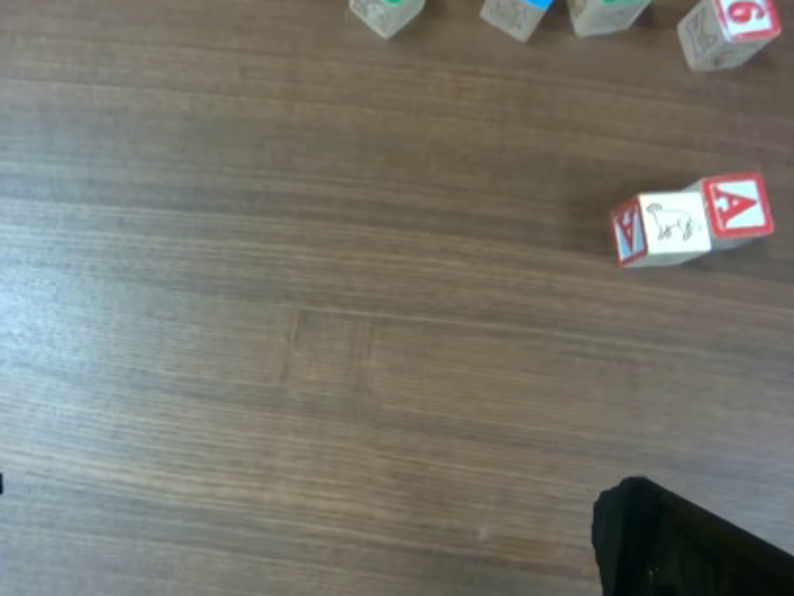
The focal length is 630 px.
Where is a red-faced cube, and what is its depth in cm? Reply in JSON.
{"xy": [736, 195], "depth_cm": 29.6}
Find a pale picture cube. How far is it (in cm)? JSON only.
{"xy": [726, 30], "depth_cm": 31.4}
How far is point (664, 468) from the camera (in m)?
0.300
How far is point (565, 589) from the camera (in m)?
0.289
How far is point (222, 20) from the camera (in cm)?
35.1
